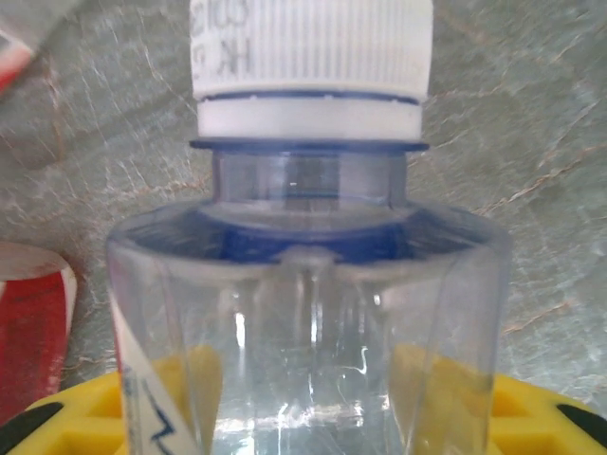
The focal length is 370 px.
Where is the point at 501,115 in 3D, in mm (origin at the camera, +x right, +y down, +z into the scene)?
(77, -44, 147)

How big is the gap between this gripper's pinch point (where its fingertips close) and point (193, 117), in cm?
10.2

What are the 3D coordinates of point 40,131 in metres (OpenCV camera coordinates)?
(-0.103, -0.036, 0.142)

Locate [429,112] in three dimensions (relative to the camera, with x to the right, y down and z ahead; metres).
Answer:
(0.048, -0.044, 0.146)

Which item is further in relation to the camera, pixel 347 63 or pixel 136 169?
pixel 136 169

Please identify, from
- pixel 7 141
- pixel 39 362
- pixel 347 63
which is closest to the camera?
pixel 347 63

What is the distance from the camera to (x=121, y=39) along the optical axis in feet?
0.466

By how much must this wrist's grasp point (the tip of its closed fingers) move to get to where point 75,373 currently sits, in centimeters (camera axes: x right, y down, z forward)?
(-9.1, 2.3, 5.0)

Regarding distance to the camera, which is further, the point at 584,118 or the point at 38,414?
the point at 584,118

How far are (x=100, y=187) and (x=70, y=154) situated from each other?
0.056 feet

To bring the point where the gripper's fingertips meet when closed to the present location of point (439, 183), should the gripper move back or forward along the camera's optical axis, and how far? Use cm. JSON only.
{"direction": "forward", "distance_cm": 5.3}

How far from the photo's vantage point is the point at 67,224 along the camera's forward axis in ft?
0.467

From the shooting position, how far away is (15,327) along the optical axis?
0.345ft

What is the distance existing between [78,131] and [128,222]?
4.0cm

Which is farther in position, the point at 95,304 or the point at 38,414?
the point at 95,304

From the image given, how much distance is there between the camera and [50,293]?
4.62 inches

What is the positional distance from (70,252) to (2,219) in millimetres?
29

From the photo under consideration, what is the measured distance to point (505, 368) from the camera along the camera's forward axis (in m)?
0.147

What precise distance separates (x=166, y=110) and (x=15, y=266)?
7.4 cm

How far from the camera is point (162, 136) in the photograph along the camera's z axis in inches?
5.63

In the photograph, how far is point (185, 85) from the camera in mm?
143

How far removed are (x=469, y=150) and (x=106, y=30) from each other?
149mm

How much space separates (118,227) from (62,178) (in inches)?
1.13

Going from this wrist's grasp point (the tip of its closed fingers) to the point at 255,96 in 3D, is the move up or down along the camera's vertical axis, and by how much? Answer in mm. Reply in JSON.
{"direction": "up", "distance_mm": 55}

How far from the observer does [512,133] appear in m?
0.147

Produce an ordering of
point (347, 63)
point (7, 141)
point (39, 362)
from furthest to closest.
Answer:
point (7, 141) > point (39, 362) > point (347, 63)

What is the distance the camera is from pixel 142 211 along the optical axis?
0.143 metres
